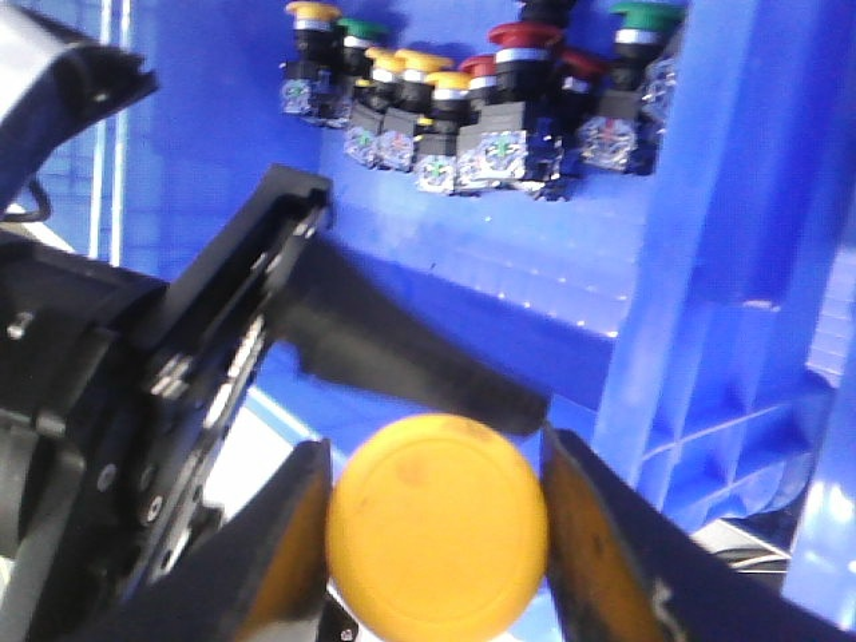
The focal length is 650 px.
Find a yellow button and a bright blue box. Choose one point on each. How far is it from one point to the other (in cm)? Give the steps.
Yellow button: at (438, 523), depth ≈ 9.5 cm
Bright blue box: at (696, 335), depth ≈ 17.0 cm
Difference across the image ≈ 7.1 cm
Depth difference = 17.0 − 9.5 = 7.5 cm
Distance = √(difference across the image² + depth difference²) = √(7.1² + 7.5²) = 10.3 cm
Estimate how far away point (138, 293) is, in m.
0.146
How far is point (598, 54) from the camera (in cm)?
34.1
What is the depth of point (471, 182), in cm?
39.6
